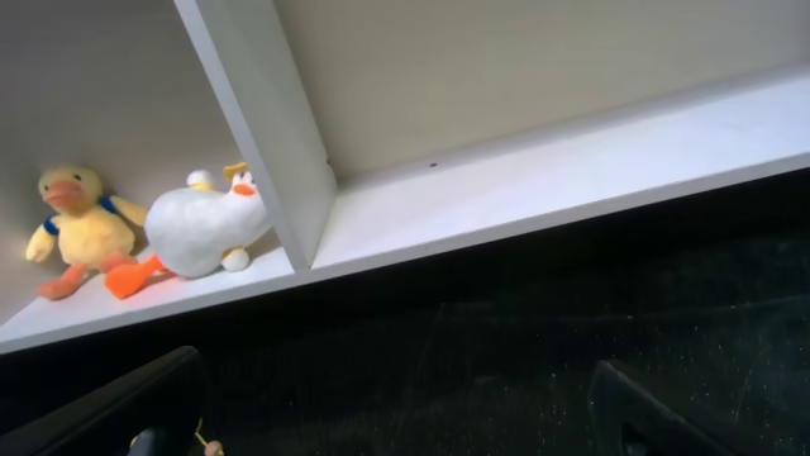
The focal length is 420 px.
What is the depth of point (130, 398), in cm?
7.2
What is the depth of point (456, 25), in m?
0.43
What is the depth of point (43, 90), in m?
0.41
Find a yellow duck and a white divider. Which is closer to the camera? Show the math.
Yellow duck: at (89, 228), depth: about 41.1 cm
White divider: at (234, 25), depth: about 29.2 cm
Depths: 29.2 < 41.1
Answer: white divider
